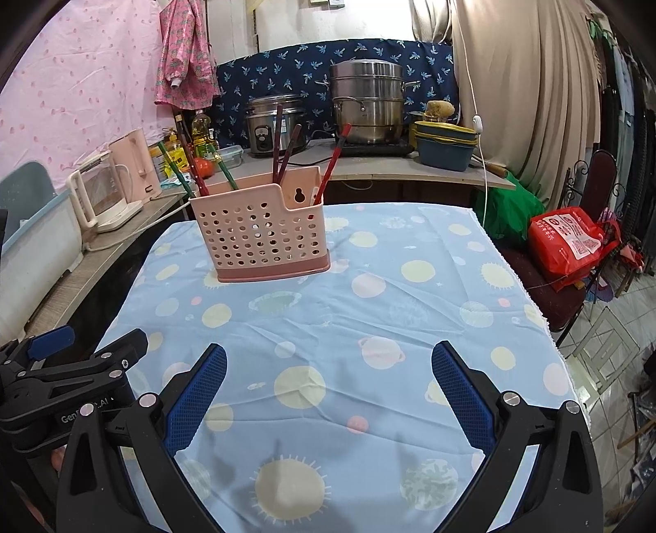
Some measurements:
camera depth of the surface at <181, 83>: 784 mm
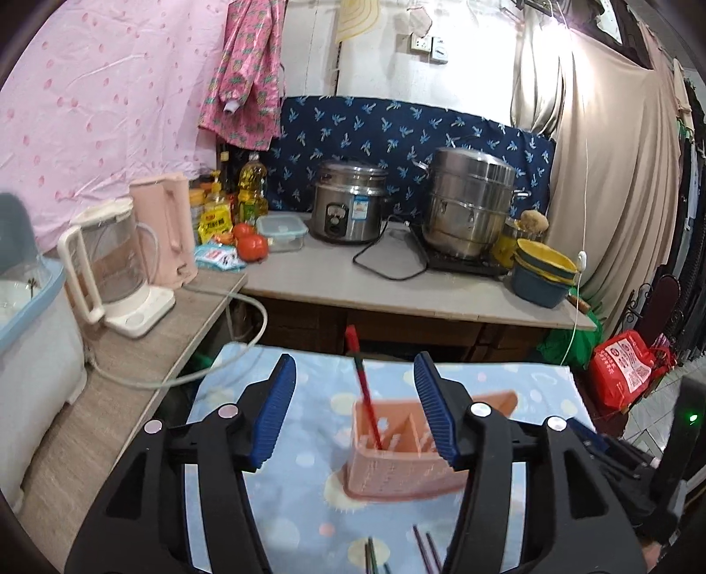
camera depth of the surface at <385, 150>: 964 mm
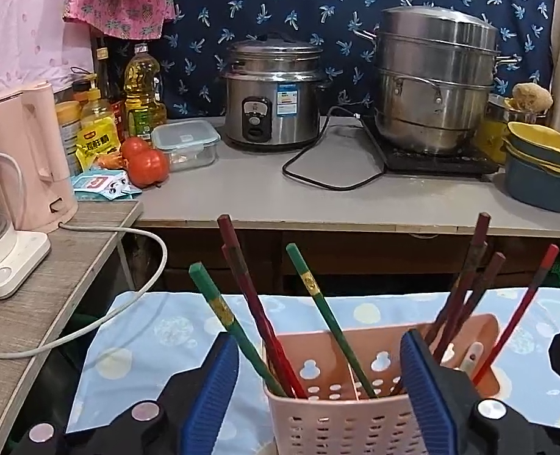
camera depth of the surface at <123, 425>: 72 mm
